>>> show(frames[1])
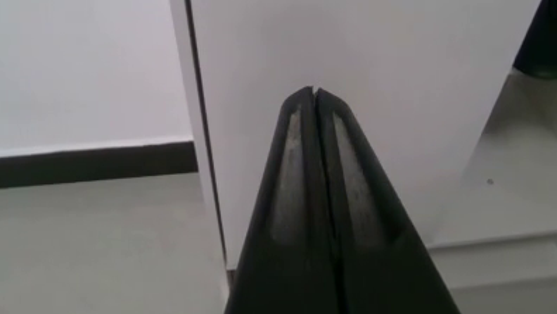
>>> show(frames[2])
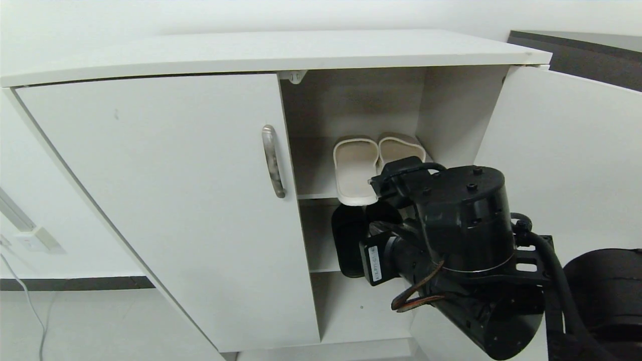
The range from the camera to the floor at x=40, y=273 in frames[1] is 25.4 in.
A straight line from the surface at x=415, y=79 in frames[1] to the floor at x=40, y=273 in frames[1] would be 22.5 in long.
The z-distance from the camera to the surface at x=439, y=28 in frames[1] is 11.7 in.
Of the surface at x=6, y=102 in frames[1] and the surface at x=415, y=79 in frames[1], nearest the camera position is the surface at x=415, y=79 in frames[1].
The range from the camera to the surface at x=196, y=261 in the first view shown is 26.0 in.
